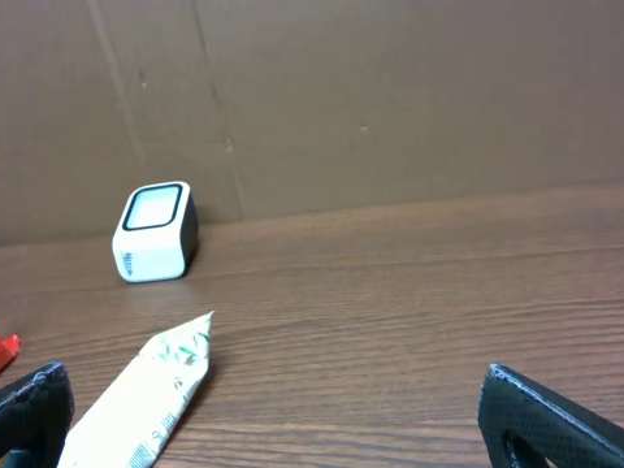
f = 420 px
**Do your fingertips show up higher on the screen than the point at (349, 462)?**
Yes.

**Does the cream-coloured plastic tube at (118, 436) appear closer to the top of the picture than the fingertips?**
No.

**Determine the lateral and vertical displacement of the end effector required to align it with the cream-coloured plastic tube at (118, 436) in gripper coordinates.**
The sideways and vertical offset from the gripper's axis to the cream-coloured plastic tube at (118, 436) is 104mm left and 168mm down.

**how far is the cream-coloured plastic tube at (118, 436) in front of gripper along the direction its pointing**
Still 125mm.

